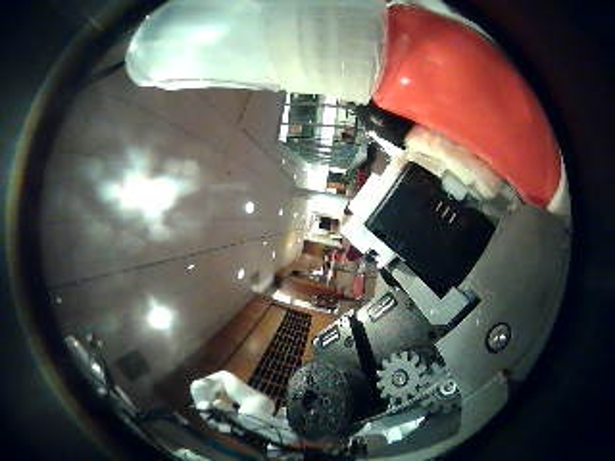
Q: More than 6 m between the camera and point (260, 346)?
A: No.
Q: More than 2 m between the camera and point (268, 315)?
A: Yes.
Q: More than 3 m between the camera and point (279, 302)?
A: Yes.
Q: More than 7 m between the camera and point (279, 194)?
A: No.
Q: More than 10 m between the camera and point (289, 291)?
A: No.
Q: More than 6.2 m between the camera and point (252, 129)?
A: No.
